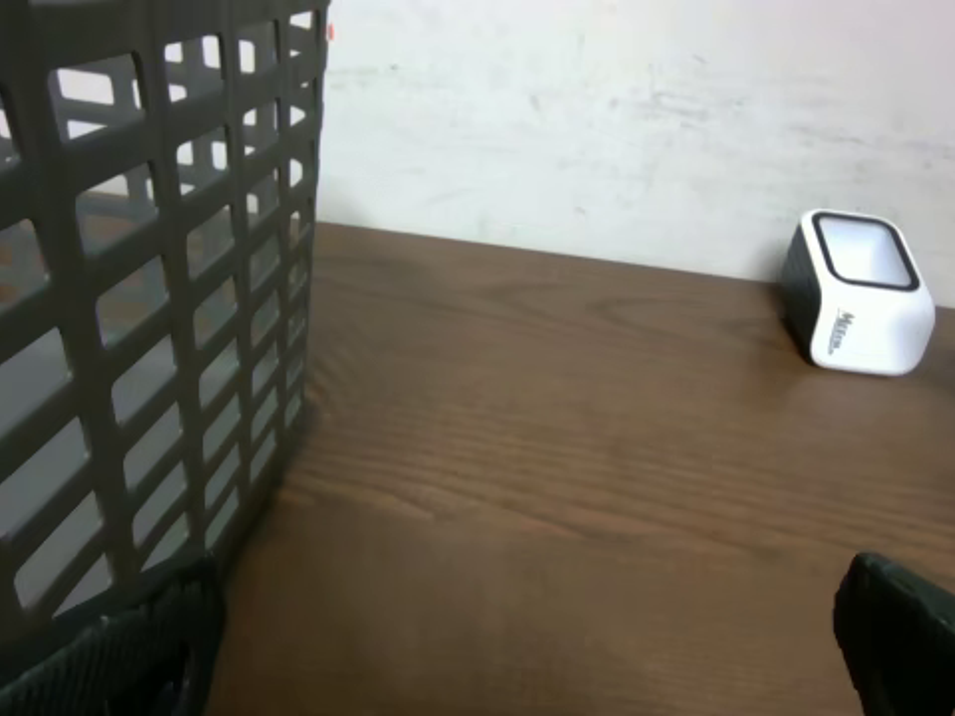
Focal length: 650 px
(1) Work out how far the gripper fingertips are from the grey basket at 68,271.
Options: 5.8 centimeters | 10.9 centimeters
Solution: 10.9 centimeters
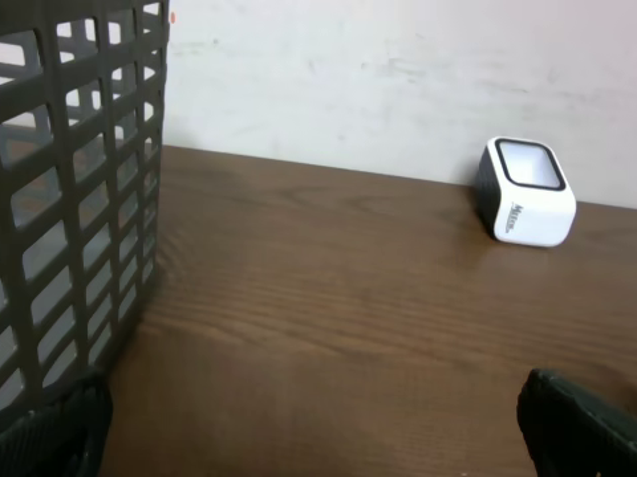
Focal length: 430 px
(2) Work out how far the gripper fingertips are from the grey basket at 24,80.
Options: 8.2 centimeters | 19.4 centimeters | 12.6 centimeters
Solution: 12.6 centimeters
